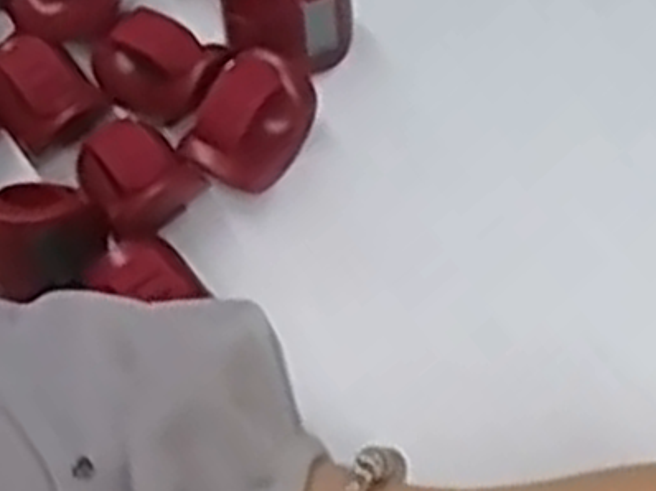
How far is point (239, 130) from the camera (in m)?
0.37
